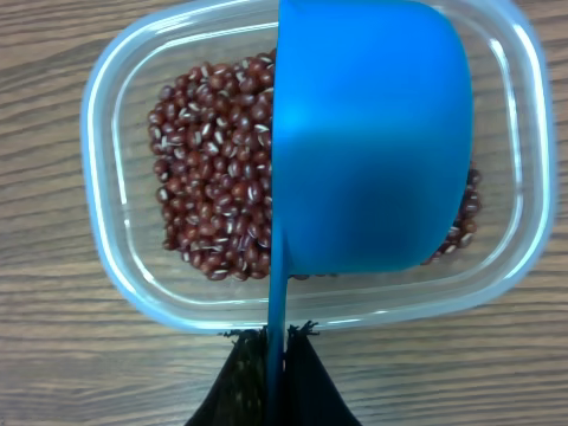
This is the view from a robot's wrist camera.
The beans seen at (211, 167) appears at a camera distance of 17 cm.
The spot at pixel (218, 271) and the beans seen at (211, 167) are 5 cm apart.
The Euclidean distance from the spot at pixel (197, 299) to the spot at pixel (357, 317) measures 9 cm.
